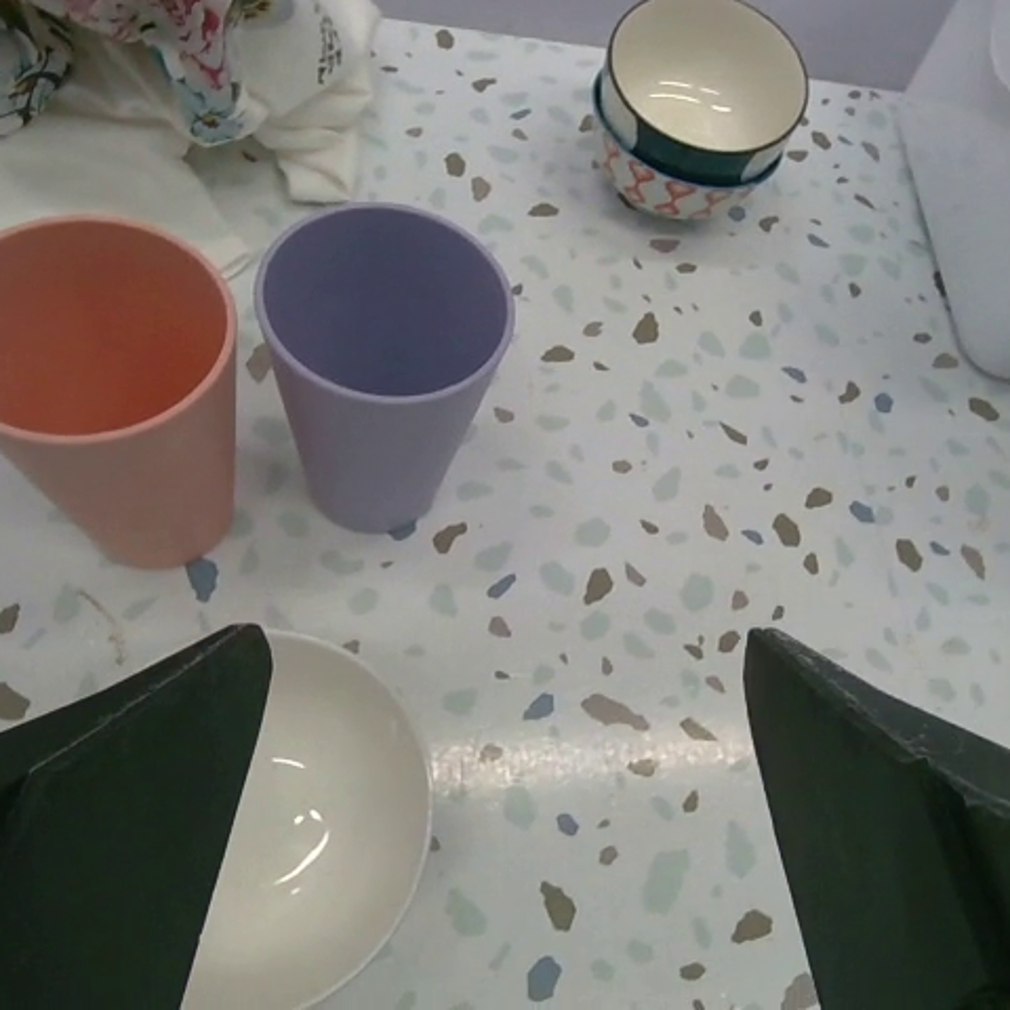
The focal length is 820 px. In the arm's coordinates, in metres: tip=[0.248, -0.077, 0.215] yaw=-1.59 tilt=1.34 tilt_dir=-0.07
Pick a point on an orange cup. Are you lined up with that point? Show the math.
Orange cup: pixel (81, 335)
Spot straight below the gripper: (436, 785)
Gap right in the image ≈ -0.140 m
Gap up in the image ≈ 0.147 m
Image right, in the arm's axes = (cos(yaw), sin(yaw)) = (cos(-1.59), sin(-1.59)) = (-0.019, -1.000)
Image up, in the arm's axes = (-sin(yaw), cos(yaw)) = (1.000, -0.019)
Move = gap right × image right + gap up × image up = -0.140 × (-0.019, -1.000) + 0.147 × (1.000, -0.019) = (0.150, 0.137) m
New position = tip + move = (0.248, -0.077) + (0.150, 0.137) = (0.398, 0.060) m
Length of the move = √(0.150² + 0.137²) = 0.203 m
Lined up (within 0.02 m)? 0.203 ≥ 0.02, so no
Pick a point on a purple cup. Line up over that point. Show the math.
Purple cup: pixel (384, 306)
Spot straight below the gripper: (436, 785)
Gap right in the image ≈ -0.034 m
Gap up in the image ≈ 0.180 m
Image right, in the arm's axes = (cos(yaw), sin(yaw)) = (cos(-1.59), sin(-1.59)) = (-0.019, -1.000)
Image up, in the arm's axes = (-sin(yaw), cos(yaw)) = (1.000, -0.019)
Move = gap right × image right + gap up × image up = -0.034 × (-0.019, -1.000) + 0.180 × (1.000, -0.019) = (0.181, 0.031) m
New position = tip + move = (0.248, -0.077) + (0.181, 0.031) = (0.429, -0.046) m
Length of the move = √(0.181² + 0.031²) = 0.184 m
Lined up before moving (within 0.02 m)? 0.184 ≥ 0.02, so no
